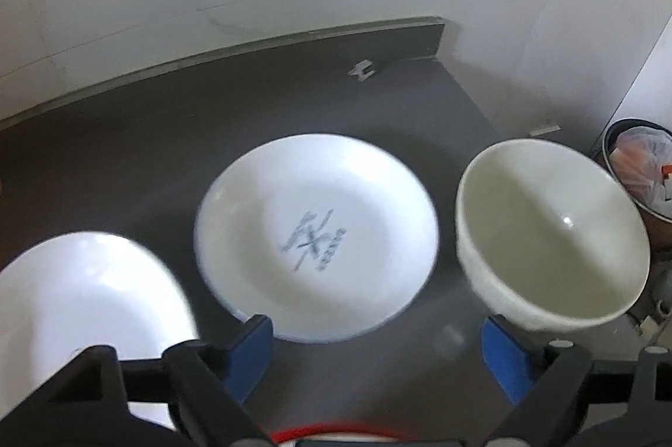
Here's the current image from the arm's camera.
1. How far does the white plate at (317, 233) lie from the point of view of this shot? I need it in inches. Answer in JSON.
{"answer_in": 13.3}
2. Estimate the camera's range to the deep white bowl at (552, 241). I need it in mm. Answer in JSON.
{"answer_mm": 358}
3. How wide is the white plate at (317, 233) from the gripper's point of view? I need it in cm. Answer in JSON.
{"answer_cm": 17.6}
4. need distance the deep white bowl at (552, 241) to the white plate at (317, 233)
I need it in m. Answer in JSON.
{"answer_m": 0.200}
